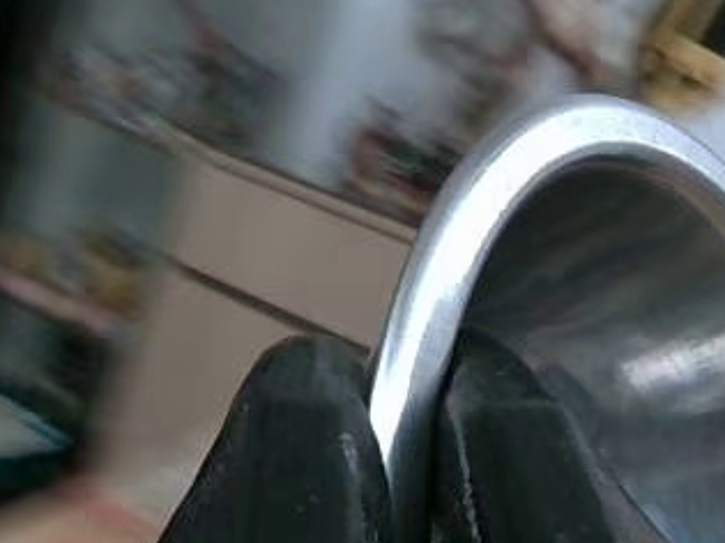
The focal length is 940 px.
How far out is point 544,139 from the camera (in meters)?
0.108

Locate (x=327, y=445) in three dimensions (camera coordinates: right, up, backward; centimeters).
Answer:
(-0.3, -1.3, -6.8)

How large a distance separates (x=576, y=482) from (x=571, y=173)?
0.063m

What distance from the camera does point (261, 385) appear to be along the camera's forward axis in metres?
0.075

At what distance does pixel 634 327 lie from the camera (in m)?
0.159

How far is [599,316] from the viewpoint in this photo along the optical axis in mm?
154

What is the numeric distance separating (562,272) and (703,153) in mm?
27

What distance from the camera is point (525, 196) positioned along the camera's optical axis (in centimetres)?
10.3

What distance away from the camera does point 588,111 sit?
0.117 meters

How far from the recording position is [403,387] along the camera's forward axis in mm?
82

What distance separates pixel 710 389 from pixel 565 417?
10.4cm

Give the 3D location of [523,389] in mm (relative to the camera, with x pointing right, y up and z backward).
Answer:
(13, -10, -79)

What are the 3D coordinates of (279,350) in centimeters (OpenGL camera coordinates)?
(-0.7, -0.7, -8.0)

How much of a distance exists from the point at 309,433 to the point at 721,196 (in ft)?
0.329

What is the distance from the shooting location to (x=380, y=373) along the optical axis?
0.083 metres

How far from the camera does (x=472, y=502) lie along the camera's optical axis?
0.068 metres
